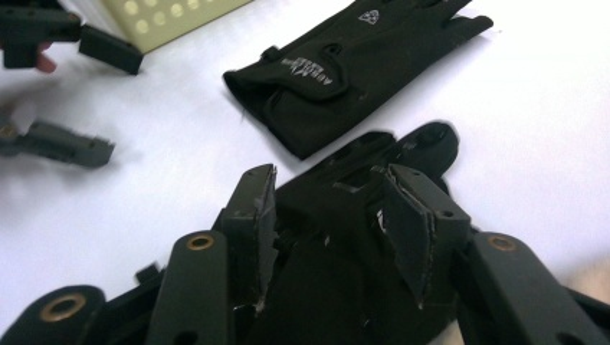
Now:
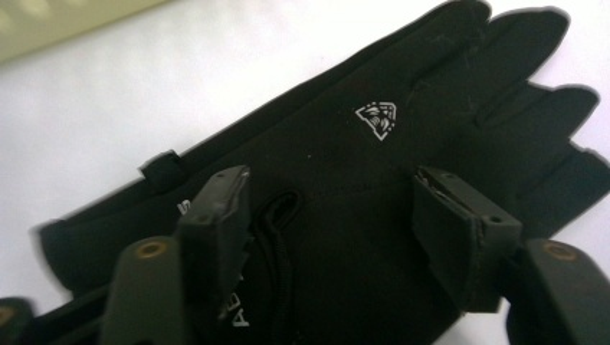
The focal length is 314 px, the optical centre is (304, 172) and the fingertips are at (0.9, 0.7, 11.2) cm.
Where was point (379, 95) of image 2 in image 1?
[368, 8]
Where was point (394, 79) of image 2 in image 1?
[374, 1]
